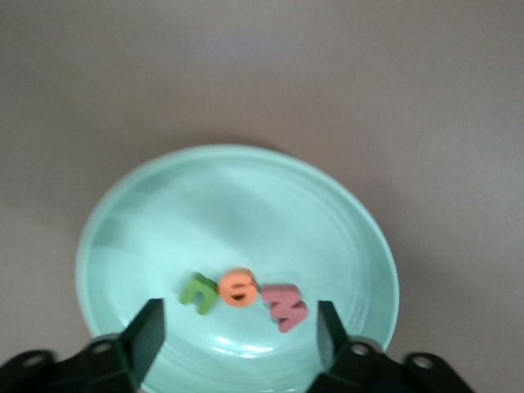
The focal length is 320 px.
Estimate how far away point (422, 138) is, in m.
0.182
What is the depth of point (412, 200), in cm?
19.4
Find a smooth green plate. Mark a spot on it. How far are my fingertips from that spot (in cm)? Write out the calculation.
Where the fingertips would meet: pixel (243, 313), depth ≈ 16.4 cm
Smooth green plate: pixel (208, 210), depth ≈ 19.5 cm
Forward = object depth − fingertip depth = 19.5 − 16.4 = 3.1 cm
Right of the fingertips ≈ -2.3 cm
Down from the fingertips ≈ -5.2 cm
Total distance = √(forward² + right² + down²) = √(3.1² + (-2.3)² + (-5.2)²) = 6.5 cm
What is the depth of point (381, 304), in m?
0.195
